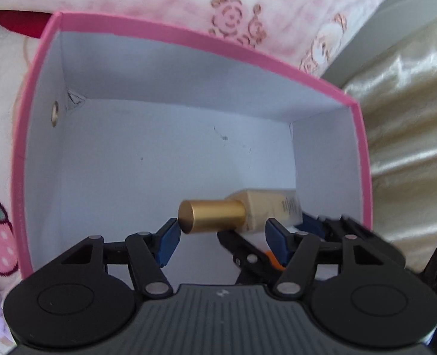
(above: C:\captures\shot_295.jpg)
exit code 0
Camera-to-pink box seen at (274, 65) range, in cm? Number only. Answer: 14.5
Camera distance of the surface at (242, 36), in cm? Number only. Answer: 20.9
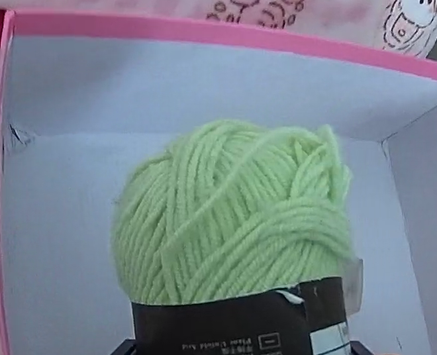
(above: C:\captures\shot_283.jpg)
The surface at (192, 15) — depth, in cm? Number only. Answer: 31.7
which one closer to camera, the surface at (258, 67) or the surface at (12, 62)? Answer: surface at (12, 62)
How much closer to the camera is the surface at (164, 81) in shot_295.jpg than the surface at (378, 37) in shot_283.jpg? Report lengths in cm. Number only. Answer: 21.7
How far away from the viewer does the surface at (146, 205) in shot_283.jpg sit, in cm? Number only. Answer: 12.4
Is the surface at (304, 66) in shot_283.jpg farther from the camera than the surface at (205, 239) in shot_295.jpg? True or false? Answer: true
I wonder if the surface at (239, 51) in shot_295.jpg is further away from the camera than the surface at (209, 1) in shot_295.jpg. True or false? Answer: false
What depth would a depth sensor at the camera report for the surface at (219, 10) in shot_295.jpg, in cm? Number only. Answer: 18.0
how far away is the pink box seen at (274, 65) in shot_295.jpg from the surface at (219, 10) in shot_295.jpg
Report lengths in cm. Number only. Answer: 10.2
